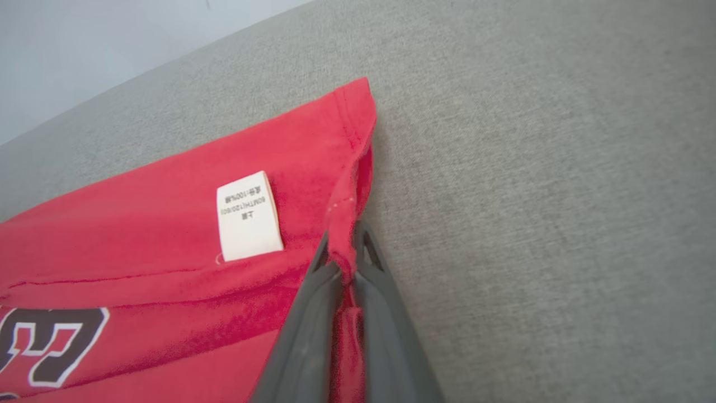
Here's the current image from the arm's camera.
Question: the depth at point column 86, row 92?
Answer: Somewhere near 462 mm.

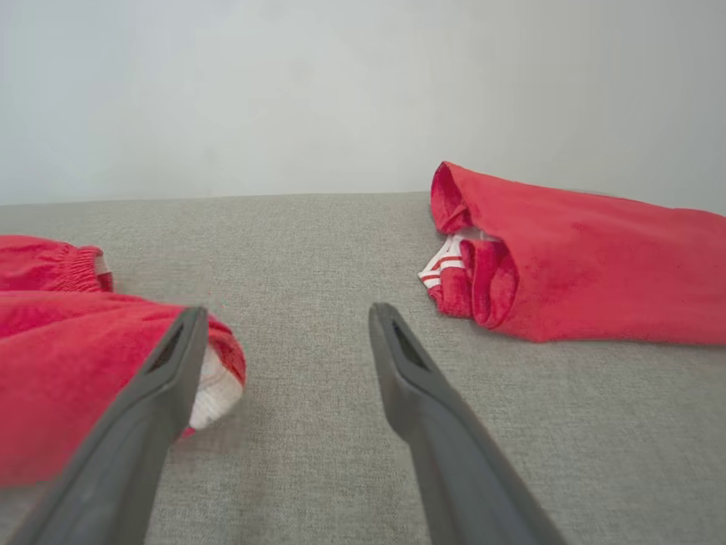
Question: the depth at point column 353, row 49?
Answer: Somewhere near 494 mm.

